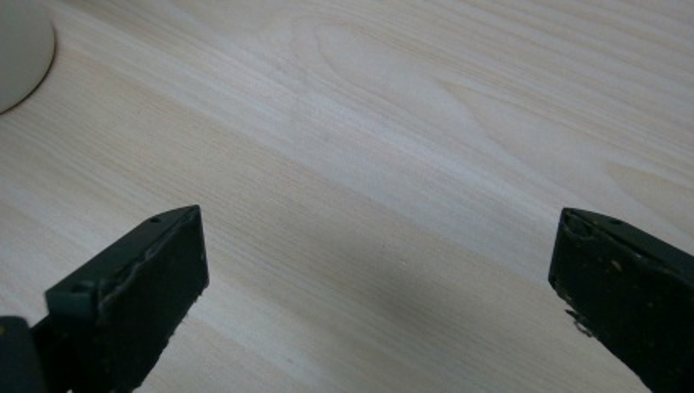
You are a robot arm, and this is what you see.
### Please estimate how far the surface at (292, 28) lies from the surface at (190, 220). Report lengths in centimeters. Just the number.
14.8

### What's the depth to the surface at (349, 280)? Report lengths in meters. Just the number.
0.160

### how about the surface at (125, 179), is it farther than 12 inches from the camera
Nope.

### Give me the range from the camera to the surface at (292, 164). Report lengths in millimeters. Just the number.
175

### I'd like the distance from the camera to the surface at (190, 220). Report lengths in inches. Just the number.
3.2

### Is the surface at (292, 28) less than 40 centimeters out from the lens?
Yep.

